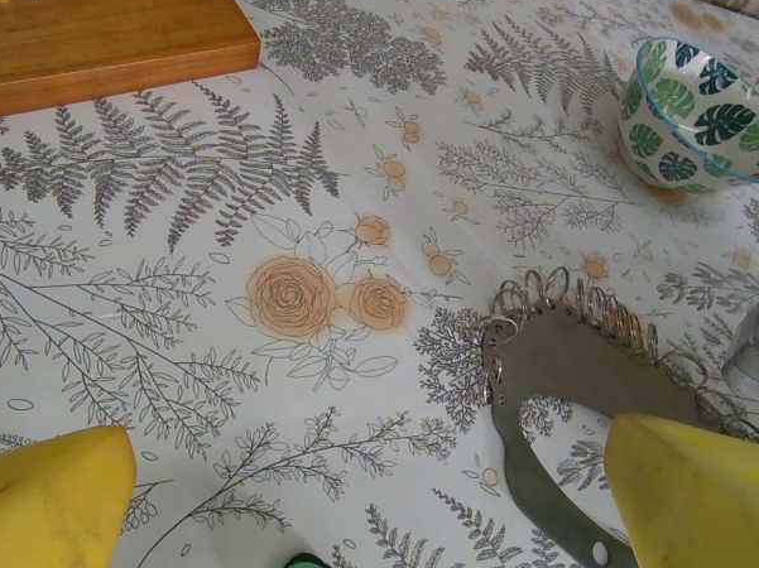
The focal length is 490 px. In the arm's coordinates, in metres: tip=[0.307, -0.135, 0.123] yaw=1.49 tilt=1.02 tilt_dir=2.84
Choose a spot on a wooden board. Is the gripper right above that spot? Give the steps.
Wooden board: at (109, 28)
Going straight down, the gripper lands at: (271, 498)
Error right in the image ≈ -0.100 m
Error up in the image ≈ 0.200 m
Image right, in the arm's axes = (cos(yaw), sin(yaw)) = (cos(1.49), sin(1.49)) = (0.081, 0.997)
Image up, in the arm's axes = (-sin(yaw), cos(yaw)) = (-0.997, 0.081)
Move = error right · image right + error up · image up = -0.100 · (0.081, 0.997) + 0.200 · (-0.997, 0.081) = (-0.208, -0.084) m
Target = tip + move = (0.307, -0.135) + (-0.208, -0.084) = (0.099, -0.219) m
Distance to move = √((-0.208)² + (-0.084)²) = 0.224 m
Lined up (within 0.02 m)? 0.224 ≥ 0.02, so no
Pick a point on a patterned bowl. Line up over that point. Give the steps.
Patterned bowl: at (687, 112)
Going straight down, the gripper lands at: (271, 498)
Error right in the image ≈ 0.283 m
Error up in the image ≈ 0.264 m
Image right, in the arm's axes = (cos(yaw), sin(yaw)) = (cos(1.49), sin(1.49)) = (0.081, 0.997)
Image up, in the arm's axes = (-sin(yaw), cos(yaw)) = (-0.997, 0.081)
Move = error right · image right + error up · image up = 0.283 · (0.081, 0.997) + 0.264 · (-0.997, 0.081) = (-0.240, 0.304) m
Target = tip + move = (0.307, -0.135) + (-0.240, 0.304) = (0.067, 0.169) m
Distance to move = √((-0.240)² + 0.304²) = 0.387 m
Lined up already (within 0.02 m)? 0.387 ≥ 0.02, so no
